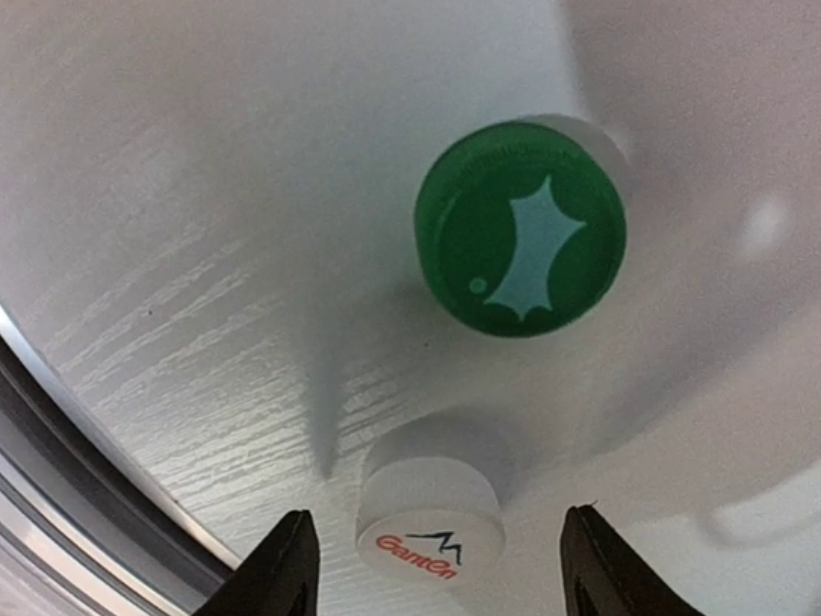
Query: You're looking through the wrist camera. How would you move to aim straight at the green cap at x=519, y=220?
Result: 1.0 cm right, 6.5 cm up
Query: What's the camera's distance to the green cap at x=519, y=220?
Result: roughly 6.7 cm
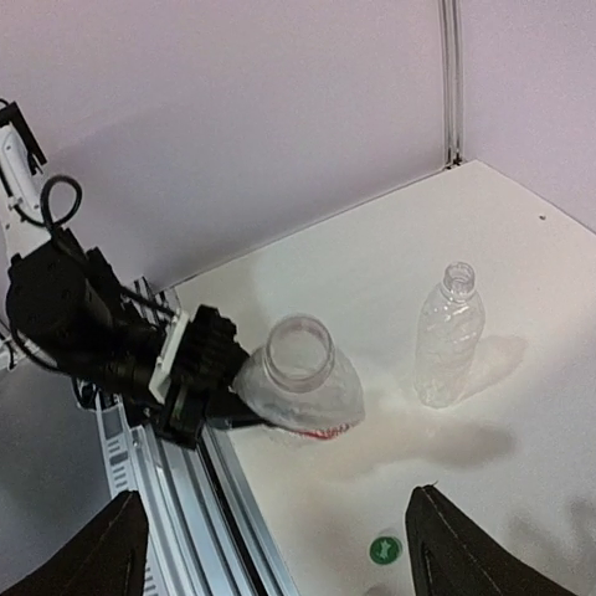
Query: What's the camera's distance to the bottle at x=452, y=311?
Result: roughly 35.5 cm
